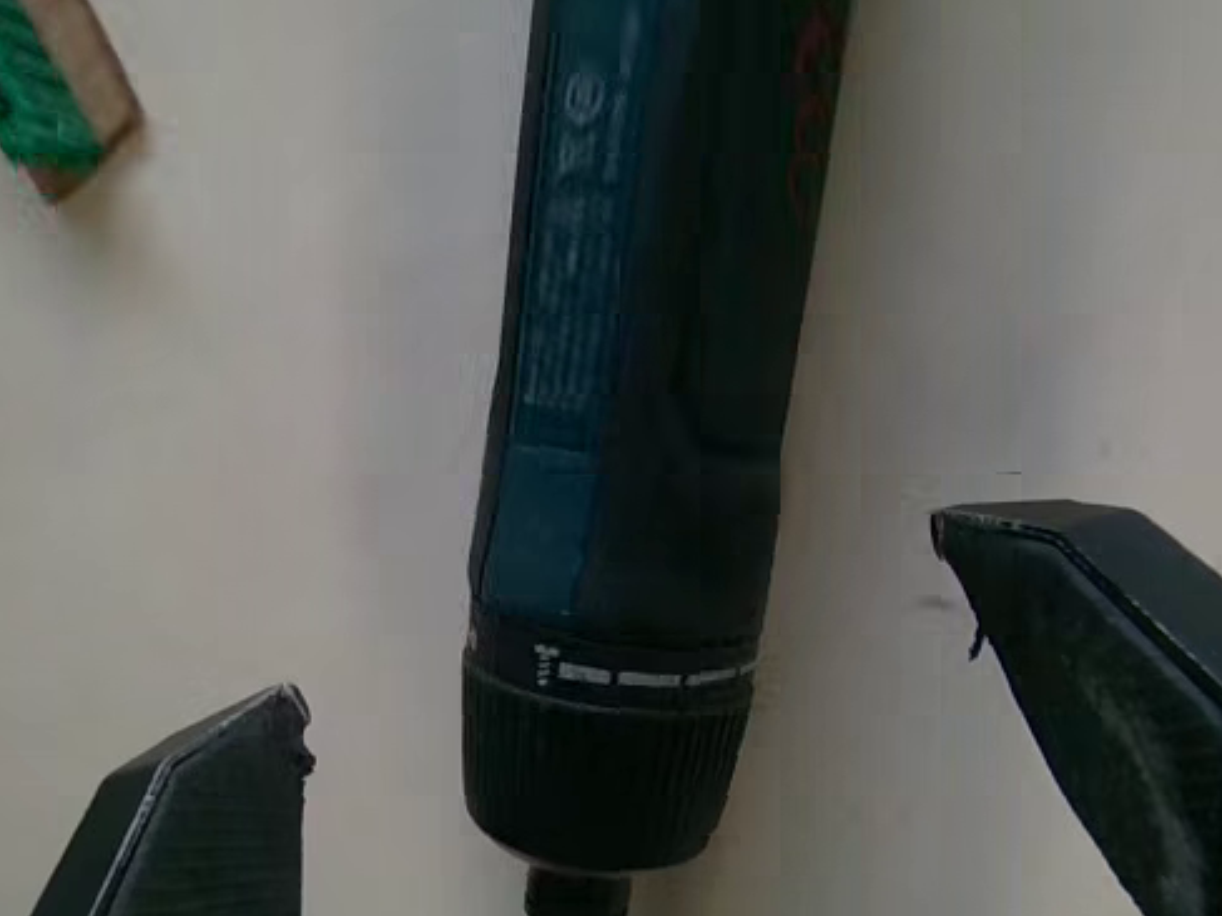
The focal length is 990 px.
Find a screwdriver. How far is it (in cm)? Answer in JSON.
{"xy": [653, 370], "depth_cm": 12.0}
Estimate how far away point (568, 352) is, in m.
0.121
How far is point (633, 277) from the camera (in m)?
0.117
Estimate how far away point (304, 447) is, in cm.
17.7
